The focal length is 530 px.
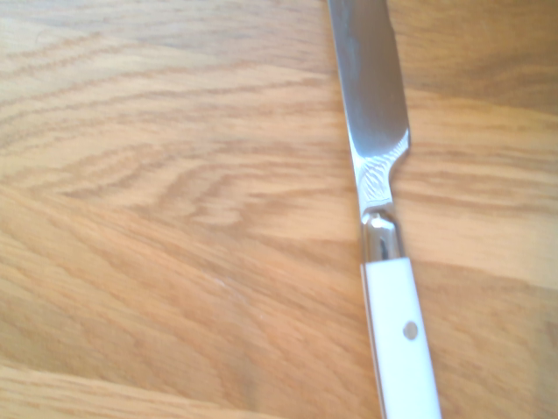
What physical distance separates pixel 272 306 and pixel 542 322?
81 millimetres

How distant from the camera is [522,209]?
16.2 cm

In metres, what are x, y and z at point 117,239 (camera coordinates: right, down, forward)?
(-0.050, 0.009, 0.165)

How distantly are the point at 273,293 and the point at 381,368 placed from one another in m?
0.038

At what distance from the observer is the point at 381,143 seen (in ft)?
0.530

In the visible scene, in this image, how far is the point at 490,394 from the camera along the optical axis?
0.161 m

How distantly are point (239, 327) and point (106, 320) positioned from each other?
0.041m

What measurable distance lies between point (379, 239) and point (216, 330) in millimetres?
57

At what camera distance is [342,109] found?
0.539ft

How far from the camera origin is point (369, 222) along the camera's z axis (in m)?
0.161

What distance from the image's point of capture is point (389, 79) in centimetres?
16.2

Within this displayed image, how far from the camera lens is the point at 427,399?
0.152 metres

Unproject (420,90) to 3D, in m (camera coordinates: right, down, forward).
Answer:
(0.044, -0.036, 0.163)

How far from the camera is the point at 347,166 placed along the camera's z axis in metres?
0.164

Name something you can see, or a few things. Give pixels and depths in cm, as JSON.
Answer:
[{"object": "knife", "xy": [383, 209], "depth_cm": 16.1}]
